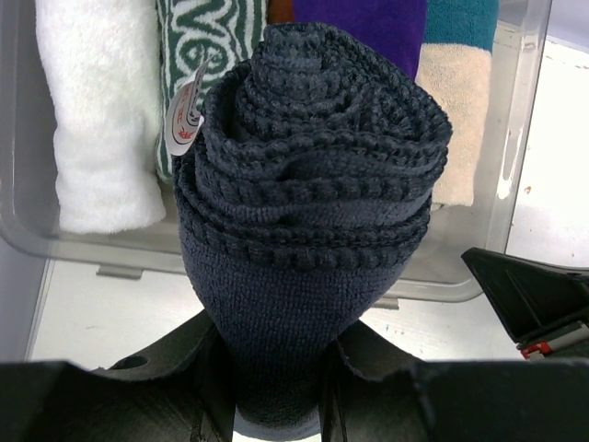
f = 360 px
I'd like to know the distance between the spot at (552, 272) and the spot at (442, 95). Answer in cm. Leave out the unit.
16.2
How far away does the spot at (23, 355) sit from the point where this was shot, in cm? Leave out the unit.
37.1
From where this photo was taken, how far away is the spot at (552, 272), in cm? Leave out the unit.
26.4
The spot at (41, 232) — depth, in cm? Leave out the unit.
35.5
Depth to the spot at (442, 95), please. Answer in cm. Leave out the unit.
29.5
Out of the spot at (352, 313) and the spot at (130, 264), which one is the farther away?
spot at (130, 264)
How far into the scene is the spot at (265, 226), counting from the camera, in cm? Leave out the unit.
7.3
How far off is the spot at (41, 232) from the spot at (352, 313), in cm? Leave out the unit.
38.4
